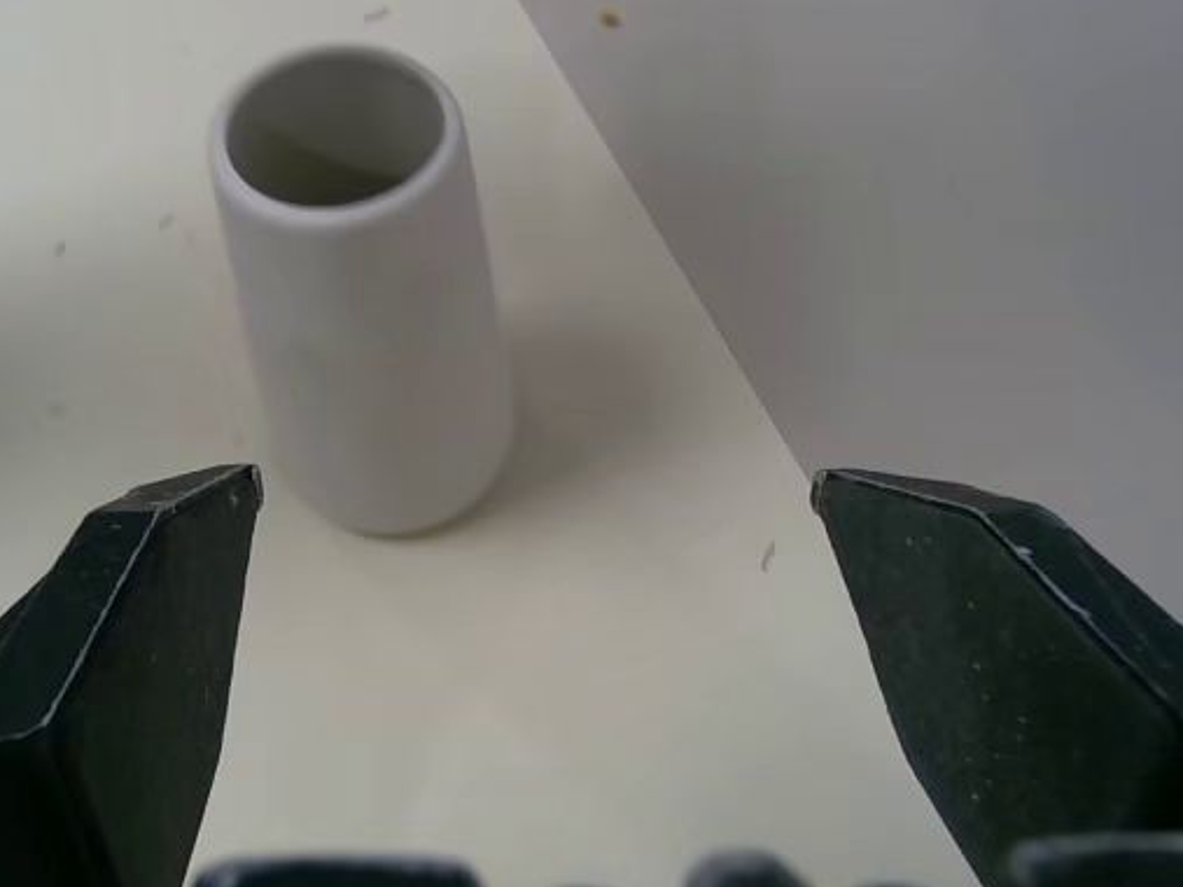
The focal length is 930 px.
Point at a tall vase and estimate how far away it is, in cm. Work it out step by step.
Position in the image: (379, 313)
Opposite edges: (243, 315), (487, 266)
Size in the image = √((487 - 243)² + (315 - 266)²) = 249 px
True size ≈ 6.4 cm
Depth = focal length × true size / size in the image = 930 × 6.4 / 249 = 23.9 cm
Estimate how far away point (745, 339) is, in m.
0.349
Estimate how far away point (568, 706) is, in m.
0.278
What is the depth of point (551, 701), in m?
0.278
